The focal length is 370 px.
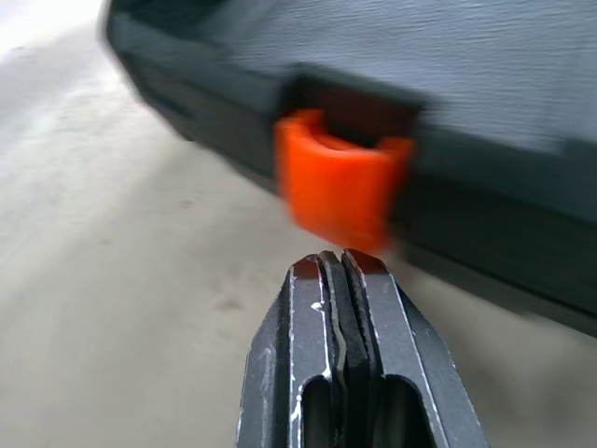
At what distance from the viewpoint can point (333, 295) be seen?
0.07m

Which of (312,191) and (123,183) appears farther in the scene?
(123,183)

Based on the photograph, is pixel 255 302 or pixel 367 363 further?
pixel 255 302

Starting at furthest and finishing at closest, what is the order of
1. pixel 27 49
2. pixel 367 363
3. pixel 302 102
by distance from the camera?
pixel 27 49, pixel 302 102, pixel 367 363

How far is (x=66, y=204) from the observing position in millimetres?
164

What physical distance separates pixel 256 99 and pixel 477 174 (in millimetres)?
50

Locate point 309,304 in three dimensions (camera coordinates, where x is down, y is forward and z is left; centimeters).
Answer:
(1.4, 6.8, -0.3)

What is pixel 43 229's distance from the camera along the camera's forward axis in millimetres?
161

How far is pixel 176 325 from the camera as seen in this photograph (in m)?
0.12

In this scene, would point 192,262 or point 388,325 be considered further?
point 192,262

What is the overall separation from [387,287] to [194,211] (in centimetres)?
9.1

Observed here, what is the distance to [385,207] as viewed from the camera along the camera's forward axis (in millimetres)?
75

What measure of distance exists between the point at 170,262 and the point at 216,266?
0.02 metres

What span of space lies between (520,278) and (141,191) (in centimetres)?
13.9

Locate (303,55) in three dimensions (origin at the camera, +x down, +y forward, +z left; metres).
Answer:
(-0.039, 0.082, -0.002)

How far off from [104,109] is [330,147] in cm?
15.9

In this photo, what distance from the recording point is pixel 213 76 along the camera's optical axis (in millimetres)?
92

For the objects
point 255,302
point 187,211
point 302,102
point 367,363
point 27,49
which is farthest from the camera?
point 27,49

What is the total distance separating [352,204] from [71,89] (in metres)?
0.20

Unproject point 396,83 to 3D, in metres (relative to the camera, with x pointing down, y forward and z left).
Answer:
(-0.028, 0.072, -0.020)

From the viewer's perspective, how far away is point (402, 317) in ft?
0.22

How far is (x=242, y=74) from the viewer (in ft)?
0.28

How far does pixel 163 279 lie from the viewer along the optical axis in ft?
0.43
